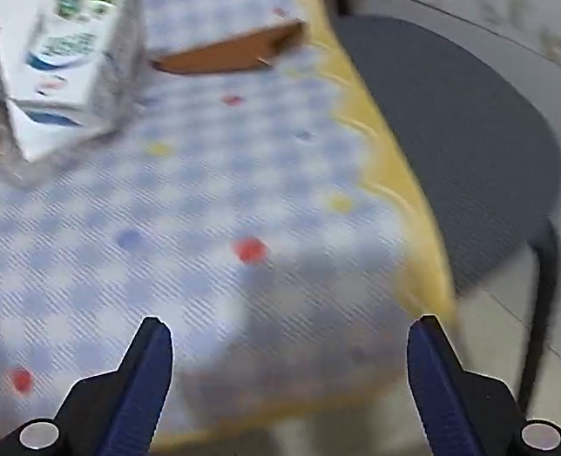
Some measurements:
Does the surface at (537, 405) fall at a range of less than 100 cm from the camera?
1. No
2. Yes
2. Yes

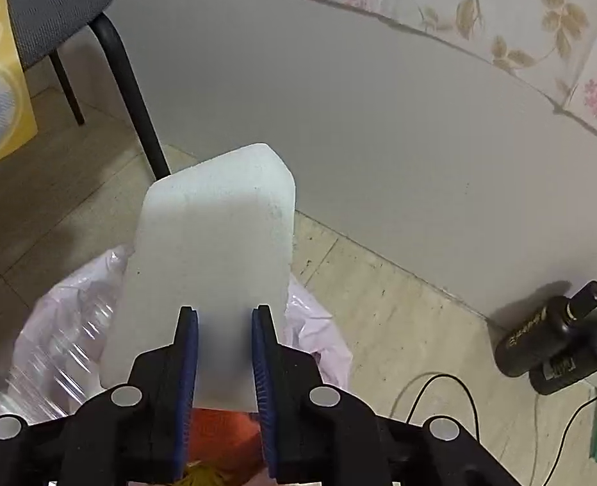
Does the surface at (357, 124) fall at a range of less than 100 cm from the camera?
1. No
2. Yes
2. Yes

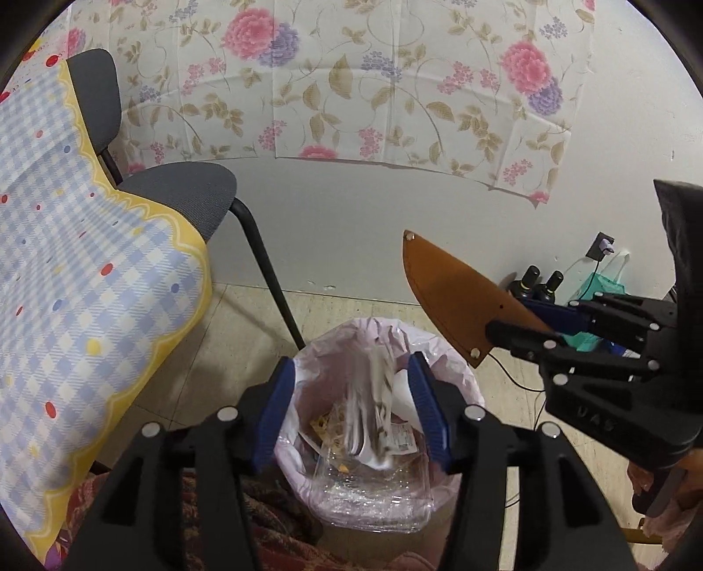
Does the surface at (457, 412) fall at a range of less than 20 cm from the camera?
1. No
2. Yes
2. Yes

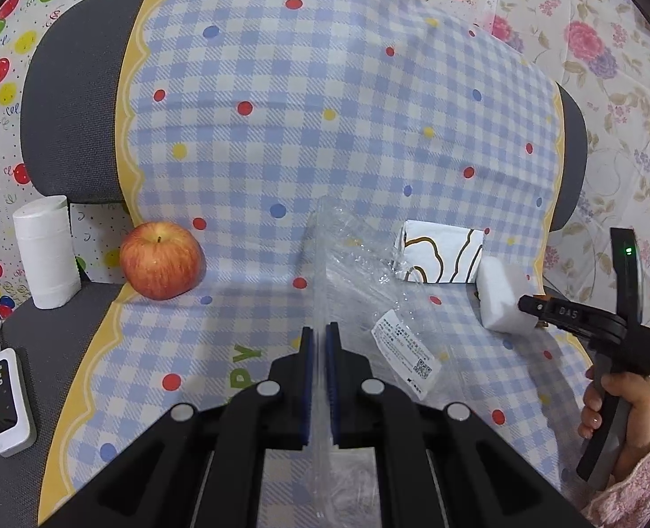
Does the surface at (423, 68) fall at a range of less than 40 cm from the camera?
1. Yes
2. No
1. Yes

